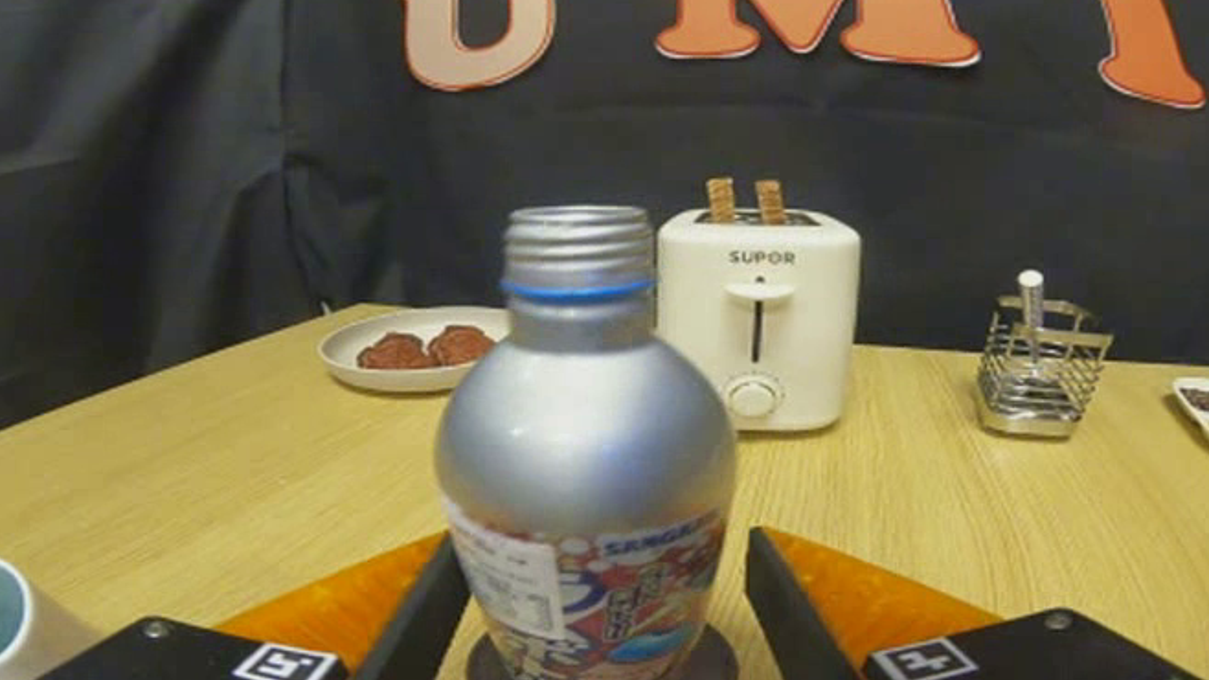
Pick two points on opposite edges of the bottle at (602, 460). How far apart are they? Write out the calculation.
True span ≈ 6.2 cm
Endpoints: (436, 460), (734, 460)
Span in pixels = 734 − 436 = 298 px
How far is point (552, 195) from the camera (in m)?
0.770
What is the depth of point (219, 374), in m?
0.564
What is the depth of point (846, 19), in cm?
53.1
